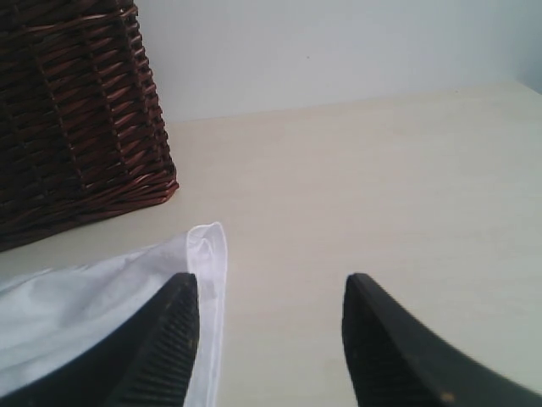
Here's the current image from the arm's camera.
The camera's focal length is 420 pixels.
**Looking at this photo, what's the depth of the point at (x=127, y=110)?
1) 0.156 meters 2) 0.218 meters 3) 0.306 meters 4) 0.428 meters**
4)

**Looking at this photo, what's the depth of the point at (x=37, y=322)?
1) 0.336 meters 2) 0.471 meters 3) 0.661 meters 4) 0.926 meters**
1)

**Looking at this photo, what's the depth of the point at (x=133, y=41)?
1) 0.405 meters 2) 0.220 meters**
1)

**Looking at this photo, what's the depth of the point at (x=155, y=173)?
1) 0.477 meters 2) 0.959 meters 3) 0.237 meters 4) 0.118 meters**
1)

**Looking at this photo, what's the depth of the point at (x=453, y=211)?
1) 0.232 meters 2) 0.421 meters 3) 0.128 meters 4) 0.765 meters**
2)

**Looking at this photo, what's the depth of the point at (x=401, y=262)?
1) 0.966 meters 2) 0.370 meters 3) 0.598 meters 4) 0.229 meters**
2)

